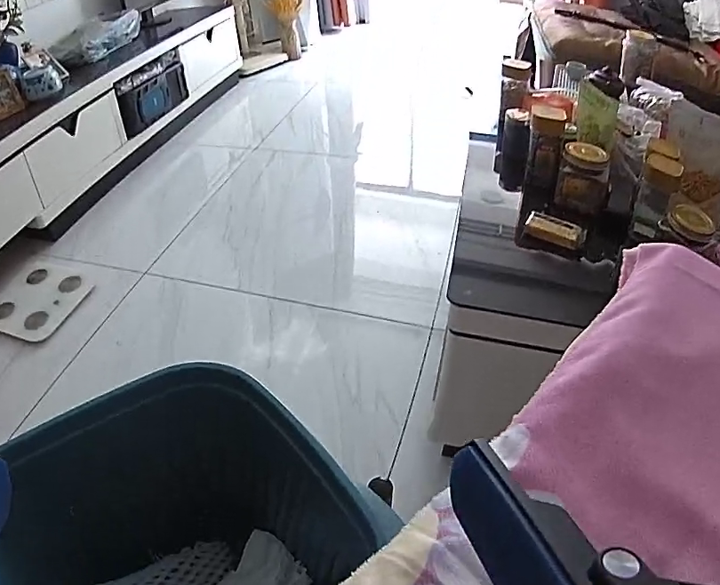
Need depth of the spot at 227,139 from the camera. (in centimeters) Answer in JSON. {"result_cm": 217.5}
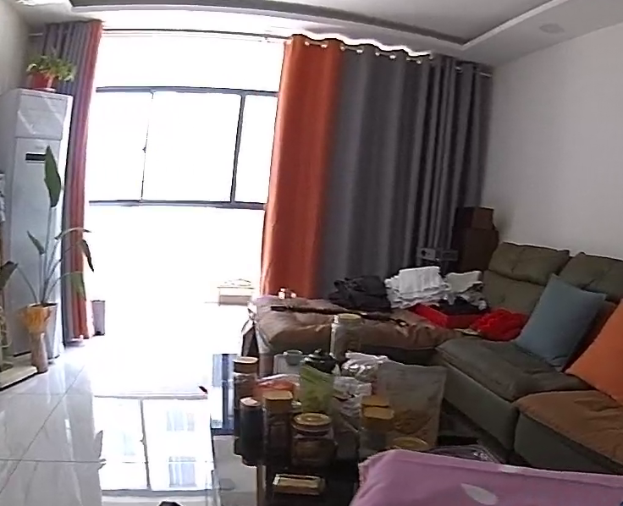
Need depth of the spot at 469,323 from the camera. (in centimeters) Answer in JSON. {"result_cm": 264.5}
